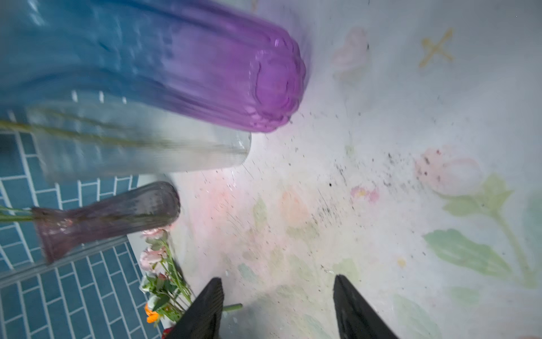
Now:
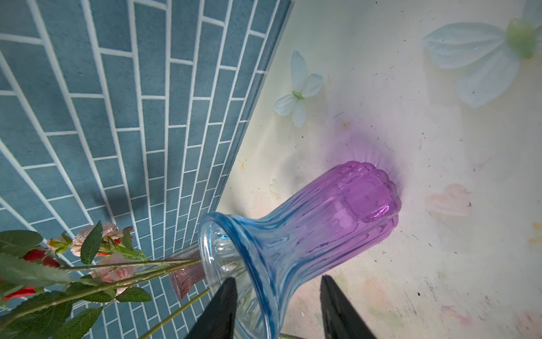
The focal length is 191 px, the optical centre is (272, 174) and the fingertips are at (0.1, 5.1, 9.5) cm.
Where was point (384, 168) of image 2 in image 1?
[296, 37]
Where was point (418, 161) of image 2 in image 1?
[320, 16]
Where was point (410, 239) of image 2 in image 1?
[319, 119]
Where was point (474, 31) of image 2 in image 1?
out of view
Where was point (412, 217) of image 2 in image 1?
[319, 90]
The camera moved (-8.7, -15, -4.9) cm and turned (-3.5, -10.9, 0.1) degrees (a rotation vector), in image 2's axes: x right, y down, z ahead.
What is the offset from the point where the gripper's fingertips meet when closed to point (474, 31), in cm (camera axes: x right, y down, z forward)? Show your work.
Match in image 1: out of view, so can't triangulate
Estimated depth ≈ 17.6 cm
Right of the camera ≈ 18.6 cm
Down from the camera ≈ -12.4 cm
From the fingertips = (right, down, depth) − fingertips = (18.6, -12.4, 17.6) − (0.1, 5.1, 9.5) = (18.5, -17.5, 8.1) cm
Between the fingers? no
